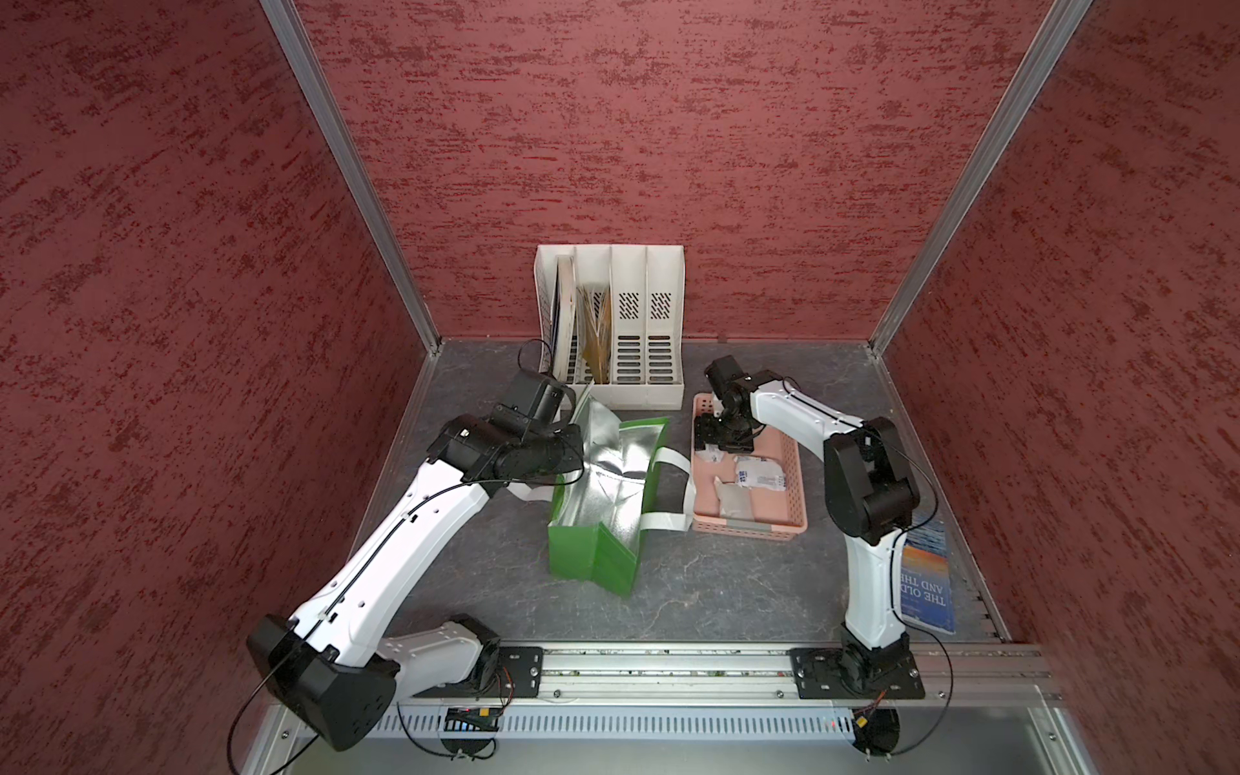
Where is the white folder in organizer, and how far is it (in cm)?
(565, 325), 100.0 cm
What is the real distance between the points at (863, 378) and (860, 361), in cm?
4.5
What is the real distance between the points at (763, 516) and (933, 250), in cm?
69.5
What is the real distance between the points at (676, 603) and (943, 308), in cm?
84.5
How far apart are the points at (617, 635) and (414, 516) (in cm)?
49.4
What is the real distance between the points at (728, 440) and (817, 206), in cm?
52.7
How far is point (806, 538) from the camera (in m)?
0.898
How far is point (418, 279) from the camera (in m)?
1.118
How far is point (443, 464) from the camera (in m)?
0.472
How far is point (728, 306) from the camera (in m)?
1.184
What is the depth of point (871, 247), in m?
1.051
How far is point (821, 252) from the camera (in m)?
1.062
